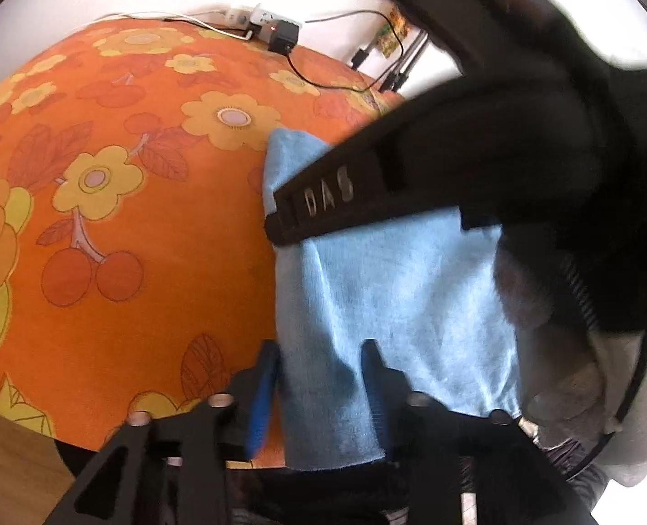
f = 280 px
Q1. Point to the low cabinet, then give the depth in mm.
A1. Not found

